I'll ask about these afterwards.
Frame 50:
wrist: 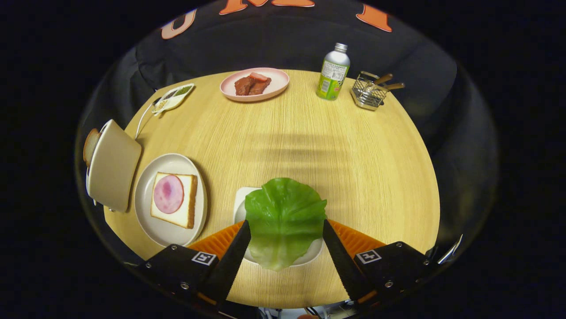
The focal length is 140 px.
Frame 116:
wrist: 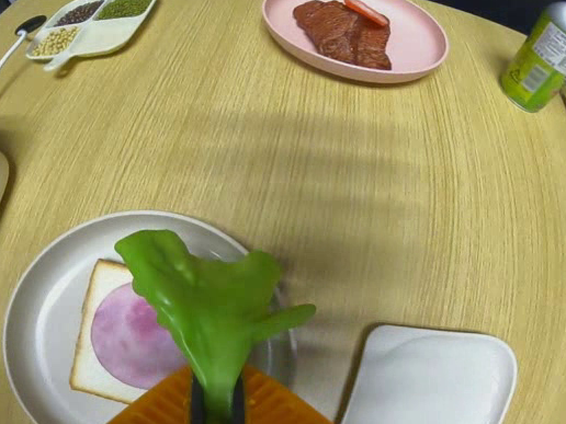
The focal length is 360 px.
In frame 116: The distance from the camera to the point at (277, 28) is 351 mm.
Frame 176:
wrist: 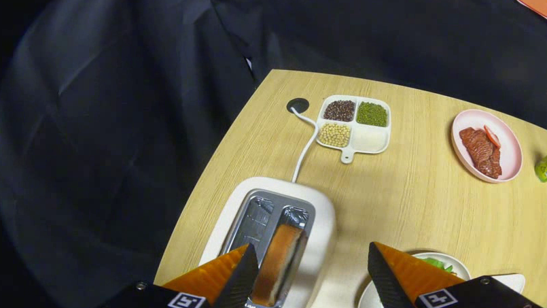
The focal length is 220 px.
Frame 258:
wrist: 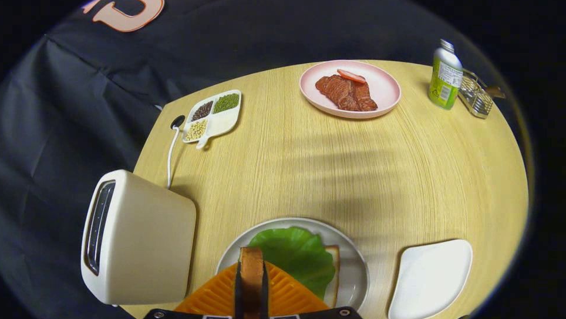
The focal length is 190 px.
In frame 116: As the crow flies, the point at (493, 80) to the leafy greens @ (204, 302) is 424 mm.
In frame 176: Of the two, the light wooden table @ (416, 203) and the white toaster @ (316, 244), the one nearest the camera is the white toaster.
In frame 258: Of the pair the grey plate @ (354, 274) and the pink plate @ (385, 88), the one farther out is the pink plate.
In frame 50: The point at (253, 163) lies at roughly 260 mm from the camera.
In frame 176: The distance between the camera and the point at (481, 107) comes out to 410 mm.
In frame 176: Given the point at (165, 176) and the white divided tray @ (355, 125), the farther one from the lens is the point at (165, 176).
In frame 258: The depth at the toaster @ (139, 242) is 172 mm.
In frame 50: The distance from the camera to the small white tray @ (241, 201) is 219 mm.
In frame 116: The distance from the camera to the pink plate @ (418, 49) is 351 mm.
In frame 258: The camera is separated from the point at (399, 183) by 248 mm.
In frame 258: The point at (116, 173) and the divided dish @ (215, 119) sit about 271 mm from each other.
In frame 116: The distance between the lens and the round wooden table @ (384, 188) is 282 mm.
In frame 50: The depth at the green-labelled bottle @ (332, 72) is 262 mm.
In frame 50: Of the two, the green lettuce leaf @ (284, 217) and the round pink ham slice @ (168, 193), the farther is the round pink ham slice.
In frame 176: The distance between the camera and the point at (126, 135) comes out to 587 mm.
